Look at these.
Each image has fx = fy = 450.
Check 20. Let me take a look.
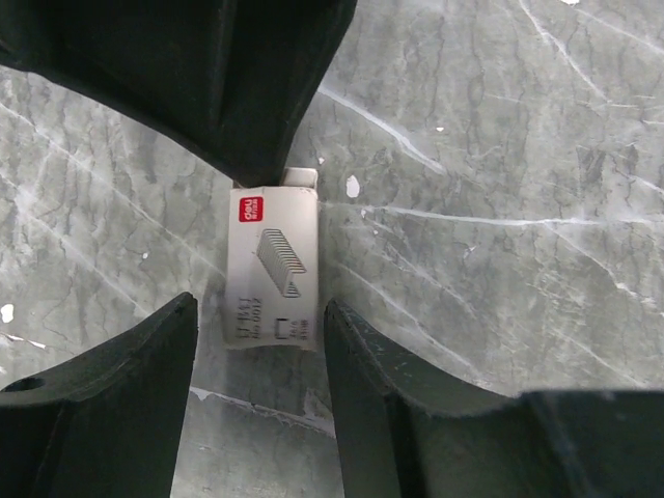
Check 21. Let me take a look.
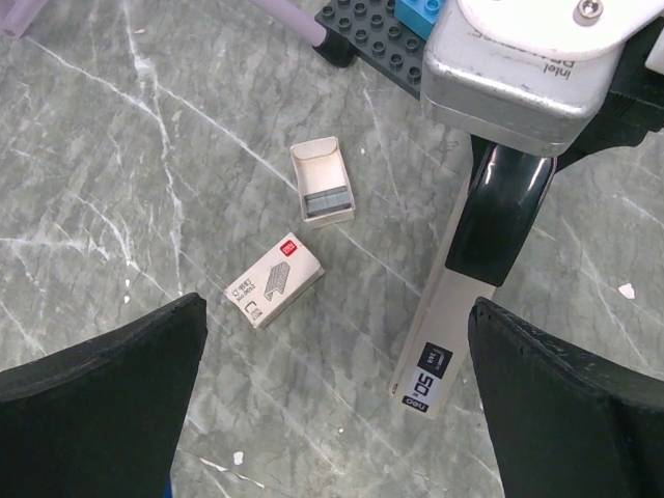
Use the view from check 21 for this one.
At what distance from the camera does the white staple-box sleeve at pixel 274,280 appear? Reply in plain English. The photo places the white staple-box sleeve at pixel 274,280 at a depth of 26.1 centimetres.
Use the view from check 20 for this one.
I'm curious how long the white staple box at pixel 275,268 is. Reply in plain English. At full length, the white staple box at pixel 275,268 measures close to 5.1 centimetres.
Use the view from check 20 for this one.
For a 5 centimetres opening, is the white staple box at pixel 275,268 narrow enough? Yes.
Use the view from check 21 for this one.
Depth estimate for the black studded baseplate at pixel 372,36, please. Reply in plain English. Seen from the camera, the black studded baseplate at pixel 372,36 lies at a depth of 31.0 centimetres.
